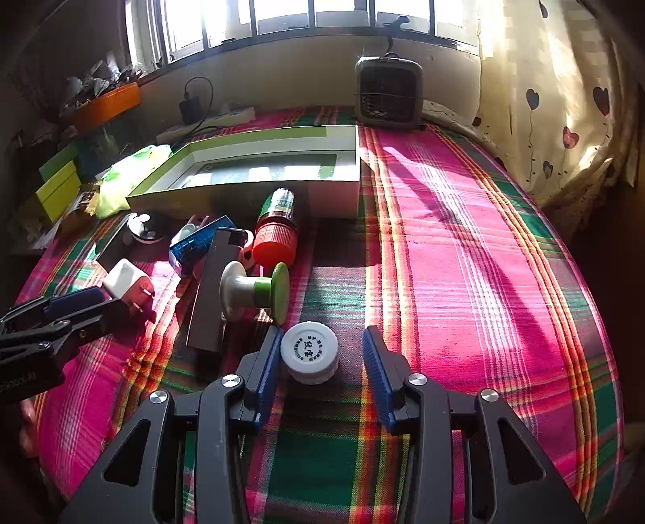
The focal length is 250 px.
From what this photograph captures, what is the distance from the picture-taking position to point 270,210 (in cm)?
15.9

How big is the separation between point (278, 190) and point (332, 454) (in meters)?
0.169

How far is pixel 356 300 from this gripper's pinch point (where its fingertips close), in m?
0.032

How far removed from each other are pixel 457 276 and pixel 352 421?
11.5 cm

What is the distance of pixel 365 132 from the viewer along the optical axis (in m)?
0.355

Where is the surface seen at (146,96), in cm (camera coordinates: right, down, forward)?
(-51.6, -51.4, 45.8)

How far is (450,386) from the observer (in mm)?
105

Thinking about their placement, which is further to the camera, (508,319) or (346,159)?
(346,159)

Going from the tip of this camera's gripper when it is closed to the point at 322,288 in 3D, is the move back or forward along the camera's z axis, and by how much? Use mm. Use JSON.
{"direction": "forward", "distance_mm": 24}

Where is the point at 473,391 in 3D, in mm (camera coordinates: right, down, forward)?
(80, 63, 100)

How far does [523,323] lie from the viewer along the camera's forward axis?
12.1cm

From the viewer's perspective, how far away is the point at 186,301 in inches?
5.95

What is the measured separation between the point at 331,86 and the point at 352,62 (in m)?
0.083

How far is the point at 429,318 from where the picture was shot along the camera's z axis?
0.133 metres

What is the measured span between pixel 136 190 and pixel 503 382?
0.363 metres

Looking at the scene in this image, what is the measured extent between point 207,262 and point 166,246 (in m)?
0.090

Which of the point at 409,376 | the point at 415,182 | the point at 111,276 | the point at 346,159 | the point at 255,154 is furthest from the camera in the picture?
the point at 255,154

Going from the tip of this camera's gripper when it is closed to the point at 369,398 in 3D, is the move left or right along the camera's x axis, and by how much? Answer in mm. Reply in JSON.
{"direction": "right", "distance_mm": 22}

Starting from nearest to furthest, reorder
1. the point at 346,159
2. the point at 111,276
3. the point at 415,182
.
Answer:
the point at 111,276 → the point at 415,182 → the point at 346,159

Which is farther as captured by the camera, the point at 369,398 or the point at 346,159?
the point at 346,159

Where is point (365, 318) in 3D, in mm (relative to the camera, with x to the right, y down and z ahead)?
(25, 27, 137)

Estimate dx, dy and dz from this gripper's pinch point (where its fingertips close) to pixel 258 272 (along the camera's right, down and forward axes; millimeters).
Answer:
(-42, -35, 30)

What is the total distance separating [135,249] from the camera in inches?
7.69

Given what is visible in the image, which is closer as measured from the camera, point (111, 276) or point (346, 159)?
point (111, 276)

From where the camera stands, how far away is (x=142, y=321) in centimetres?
14.0

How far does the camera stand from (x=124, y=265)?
0.496 ft

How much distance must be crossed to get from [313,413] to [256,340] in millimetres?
51
